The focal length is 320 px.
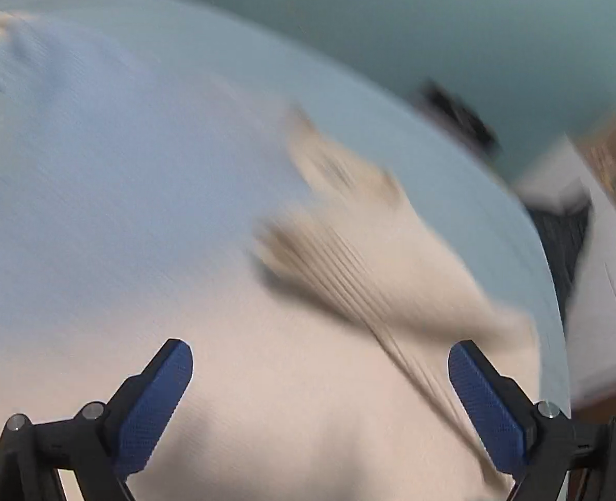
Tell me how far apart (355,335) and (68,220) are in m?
0.263

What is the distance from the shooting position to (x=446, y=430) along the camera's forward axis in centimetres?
25.2

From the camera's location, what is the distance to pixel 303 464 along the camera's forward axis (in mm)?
193

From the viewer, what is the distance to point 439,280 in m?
0.347

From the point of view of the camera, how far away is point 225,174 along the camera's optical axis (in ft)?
0.999

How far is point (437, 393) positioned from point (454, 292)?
12.9 centimetres

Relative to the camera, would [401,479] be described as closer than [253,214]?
Yes

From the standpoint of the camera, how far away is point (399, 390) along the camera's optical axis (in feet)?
0.843

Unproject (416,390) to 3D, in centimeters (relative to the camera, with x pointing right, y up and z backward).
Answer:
(10.0, -12.9, -26.4)

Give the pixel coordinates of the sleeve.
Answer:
[371,254]

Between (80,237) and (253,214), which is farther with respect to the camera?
(253,214)

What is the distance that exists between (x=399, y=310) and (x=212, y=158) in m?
0.241

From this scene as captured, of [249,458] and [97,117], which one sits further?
[97,117]

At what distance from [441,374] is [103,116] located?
0.435m

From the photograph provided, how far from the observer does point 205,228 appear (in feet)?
0.863

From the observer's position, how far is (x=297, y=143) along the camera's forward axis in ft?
1.257

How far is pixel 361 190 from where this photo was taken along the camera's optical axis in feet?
1.261

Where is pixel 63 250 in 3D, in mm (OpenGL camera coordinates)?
(-185, 1, -191)
